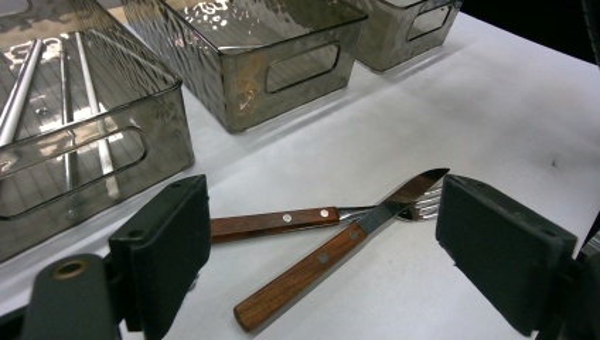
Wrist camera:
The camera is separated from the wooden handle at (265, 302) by 6.9 in.
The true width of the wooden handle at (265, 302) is 0.6 in.
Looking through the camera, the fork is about 8.0 in away.
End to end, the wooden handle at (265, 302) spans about 3.8 in.
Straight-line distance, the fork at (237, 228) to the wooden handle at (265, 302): 2.0 in.
